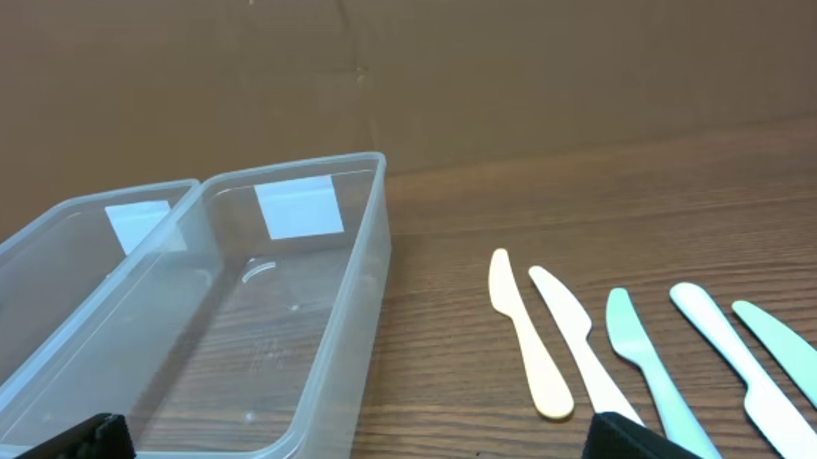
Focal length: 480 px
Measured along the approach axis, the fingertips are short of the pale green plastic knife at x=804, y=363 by 6 in.
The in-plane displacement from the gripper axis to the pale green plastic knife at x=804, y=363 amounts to 10 in to the right and 4 in down.
